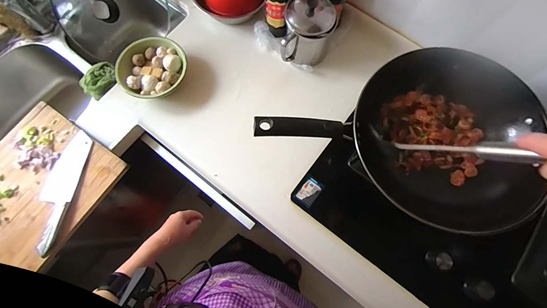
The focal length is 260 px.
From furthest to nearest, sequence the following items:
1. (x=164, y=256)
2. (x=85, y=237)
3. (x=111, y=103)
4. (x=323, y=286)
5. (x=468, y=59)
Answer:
(x=323, y=286), (x=164, y=256), (x=85, y=237), (x=111, y=103), (x=468, y=59)

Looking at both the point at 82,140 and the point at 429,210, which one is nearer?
the point at 429,210

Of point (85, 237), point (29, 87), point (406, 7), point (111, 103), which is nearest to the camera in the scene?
point (406, 7)

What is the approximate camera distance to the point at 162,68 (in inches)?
27.06

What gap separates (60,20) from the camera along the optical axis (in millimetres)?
820

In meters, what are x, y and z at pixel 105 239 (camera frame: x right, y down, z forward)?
(-0.750, 0.383, 1.164)

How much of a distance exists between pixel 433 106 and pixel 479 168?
161mm

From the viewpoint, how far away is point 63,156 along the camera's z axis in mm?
645

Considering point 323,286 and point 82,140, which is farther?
point 323,286

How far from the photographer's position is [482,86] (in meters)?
0.545

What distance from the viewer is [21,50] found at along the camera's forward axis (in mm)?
815

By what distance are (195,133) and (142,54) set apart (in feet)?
0.841

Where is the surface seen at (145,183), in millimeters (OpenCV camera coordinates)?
(-578, 135, 1178)

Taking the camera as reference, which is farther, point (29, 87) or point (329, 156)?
point (29, 87)

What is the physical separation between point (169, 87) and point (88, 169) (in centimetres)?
27.6

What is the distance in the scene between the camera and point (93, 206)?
2.016 ft

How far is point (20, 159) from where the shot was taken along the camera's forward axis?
63.2 centimetres

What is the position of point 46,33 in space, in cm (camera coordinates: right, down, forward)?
(-70.2, -37.4, 80.7)

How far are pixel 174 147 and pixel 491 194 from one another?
69.8 centimetres

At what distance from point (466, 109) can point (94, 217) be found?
4.287 feet

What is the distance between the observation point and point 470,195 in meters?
0.520

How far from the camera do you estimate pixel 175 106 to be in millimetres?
679

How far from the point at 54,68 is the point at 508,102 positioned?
1311 millimetres
